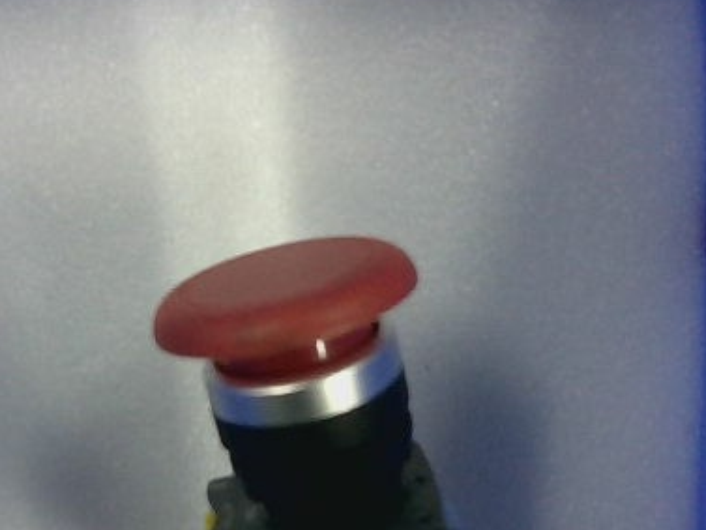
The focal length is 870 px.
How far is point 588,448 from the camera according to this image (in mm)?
177

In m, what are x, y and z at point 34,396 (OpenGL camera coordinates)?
(-0.061, -0.025, -0.163)

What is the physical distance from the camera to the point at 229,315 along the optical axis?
0.391ft

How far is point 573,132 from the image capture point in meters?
0.167

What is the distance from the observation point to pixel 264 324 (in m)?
0.115

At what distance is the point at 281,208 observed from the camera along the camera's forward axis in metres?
0.163

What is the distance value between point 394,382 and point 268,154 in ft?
0.193

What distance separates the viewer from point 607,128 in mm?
167

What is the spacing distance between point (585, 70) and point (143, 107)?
0.081 meters

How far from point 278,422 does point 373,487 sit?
1.8 cm

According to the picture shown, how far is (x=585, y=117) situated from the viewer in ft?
0.546

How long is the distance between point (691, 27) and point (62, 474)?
14.5 cm

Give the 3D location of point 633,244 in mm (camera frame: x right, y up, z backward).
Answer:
(54, 4, -171)

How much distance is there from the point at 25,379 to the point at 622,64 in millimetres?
126

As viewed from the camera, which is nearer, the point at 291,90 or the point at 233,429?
the point at 233,429

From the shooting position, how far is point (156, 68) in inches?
6.19

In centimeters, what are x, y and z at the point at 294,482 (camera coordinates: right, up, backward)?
(-0.8, -3.0, -12.0)

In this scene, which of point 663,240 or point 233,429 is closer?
point 233,429

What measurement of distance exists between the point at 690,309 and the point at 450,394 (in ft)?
0.162

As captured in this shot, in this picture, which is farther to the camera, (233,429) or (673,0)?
(673,0)

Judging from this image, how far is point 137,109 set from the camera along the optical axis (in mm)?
158
